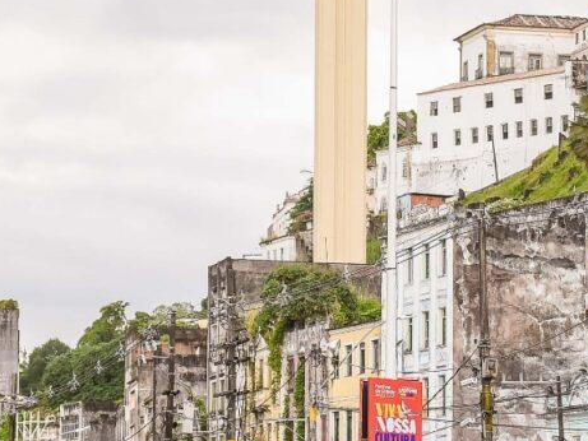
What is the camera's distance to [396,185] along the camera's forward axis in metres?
55.9

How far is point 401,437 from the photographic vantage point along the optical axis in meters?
43.5

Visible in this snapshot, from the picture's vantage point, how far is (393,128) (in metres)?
55.0

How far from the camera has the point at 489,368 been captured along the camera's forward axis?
4628 cm

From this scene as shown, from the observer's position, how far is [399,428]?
43640mm

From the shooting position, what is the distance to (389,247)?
180 ft

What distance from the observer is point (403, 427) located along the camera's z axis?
4370 cm
